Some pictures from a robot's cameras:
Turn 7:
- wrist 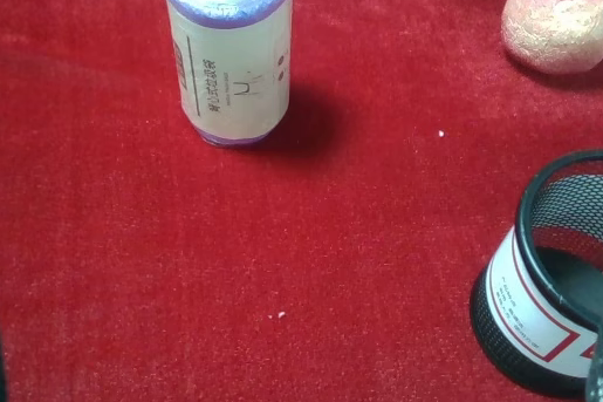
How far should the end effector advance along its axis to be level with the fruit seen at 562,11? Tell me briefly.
331 mm forward.

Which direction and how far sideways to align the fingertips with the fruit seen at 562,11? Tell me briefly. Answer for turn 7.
Looks like 169 mm to the right.

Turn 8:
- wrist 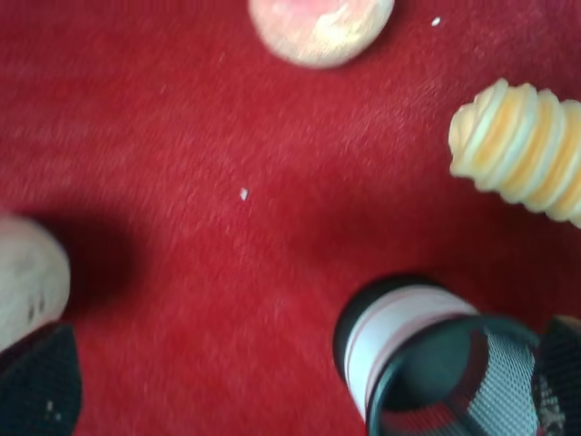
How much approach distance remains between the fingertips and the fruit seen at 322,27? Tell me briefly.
159 mm along the approach axis.

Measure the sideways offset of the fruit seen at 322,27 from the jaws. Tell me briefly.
I'd say 10 mm to the right.

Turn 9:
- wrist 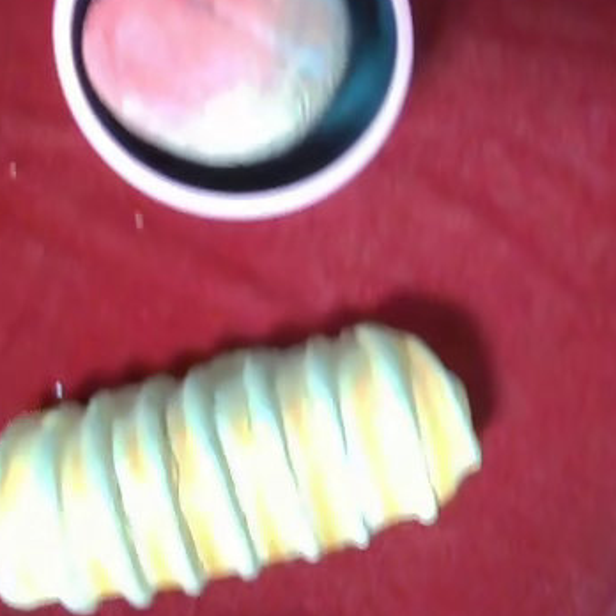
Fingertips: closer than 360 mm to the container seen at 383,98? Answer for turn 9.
Yes

